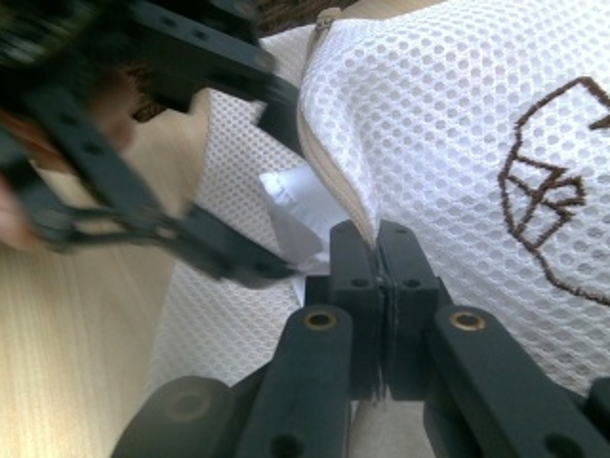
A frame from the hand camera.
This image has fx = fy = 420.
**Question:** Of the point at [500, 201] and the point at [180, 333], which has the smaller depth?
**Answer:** the point at [500, 201]

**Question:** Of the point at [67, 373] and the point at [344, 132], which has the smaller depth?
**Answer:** the point at [344, 132]

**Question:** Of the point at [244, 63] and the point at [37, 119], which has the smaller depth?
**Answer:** the point at [37, 119]

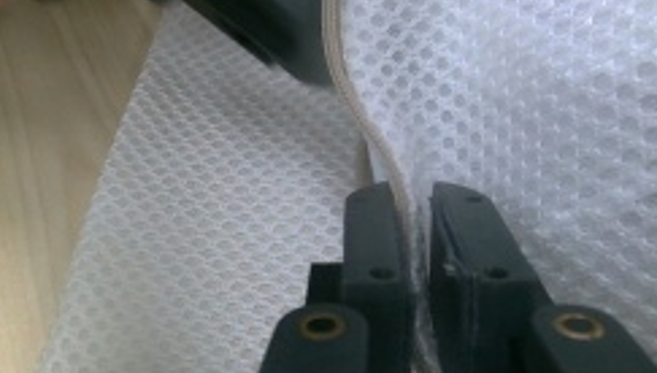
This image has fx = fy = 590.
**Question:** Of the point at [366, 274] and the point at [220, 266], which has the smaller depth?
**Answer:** the point at [366, 274]

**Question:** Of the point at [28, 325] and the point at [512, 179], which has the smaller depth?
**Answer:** the point at [512, 179]

